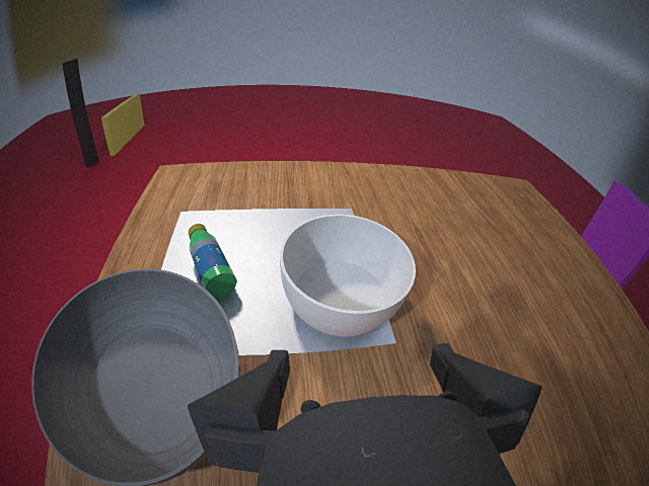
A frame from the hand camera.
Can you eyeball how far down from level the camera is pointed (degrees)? 42 degrees.
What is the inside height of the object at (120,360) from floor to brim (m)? 0.065 meters.
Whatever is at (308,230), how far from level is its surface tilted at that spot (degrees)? 88 degrees.
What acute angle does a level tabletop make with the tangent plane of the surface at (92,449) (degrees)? 48 degrees.
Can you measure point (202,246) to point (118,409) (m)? 0.235 meters.
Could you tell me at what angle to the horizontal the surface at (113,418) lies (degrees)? 0 degrees.
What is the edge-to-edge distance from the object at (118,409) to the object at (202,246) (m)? 0.028 meters.
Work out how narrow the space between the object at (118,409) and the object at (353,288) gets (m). 0.072 meters.
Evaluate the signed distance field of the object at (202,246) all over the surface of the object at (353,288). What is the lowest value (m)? 0.061 meters.
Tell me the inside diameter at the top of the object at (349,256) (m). 0.152 meters.
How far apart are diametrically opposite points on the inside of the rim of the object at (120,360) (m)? 0.229 meters.
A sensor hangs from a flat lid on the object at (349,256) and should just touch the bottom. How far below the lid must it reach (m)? 0.072 meters.
